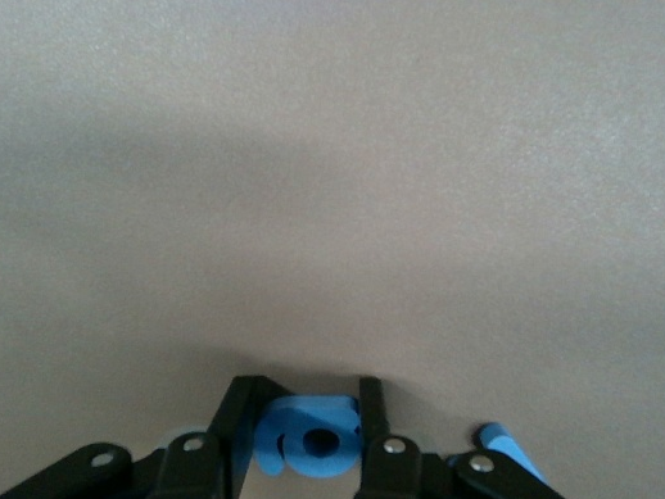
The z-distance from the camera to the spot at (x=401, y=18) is 0.14 m.
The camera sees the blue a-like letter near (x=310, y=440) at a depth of 0.15 m.
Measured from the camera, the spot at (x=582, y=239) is 0.15 m away.
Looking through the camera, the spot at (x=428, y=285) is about 0.15 m away.
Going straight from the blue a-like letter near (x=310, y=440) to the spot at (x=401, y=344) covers 0.04 m.
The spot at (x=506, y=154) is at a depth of 0.14 m.
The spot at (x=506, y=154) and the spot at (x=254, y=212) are 0.08 m apart.
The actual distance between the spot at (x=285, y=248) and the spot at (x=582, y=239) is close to 0.09 m.
